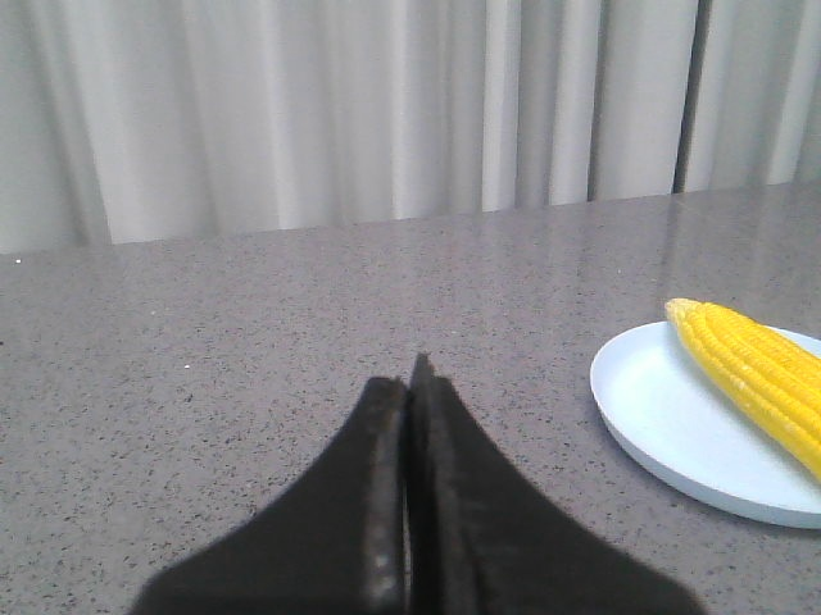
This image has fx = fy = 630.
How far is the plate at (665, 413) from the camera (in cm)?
37.5
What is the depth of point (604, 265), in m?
0.597
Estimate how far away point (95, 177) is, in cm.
68.7
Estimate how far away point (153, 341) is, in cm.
49.3
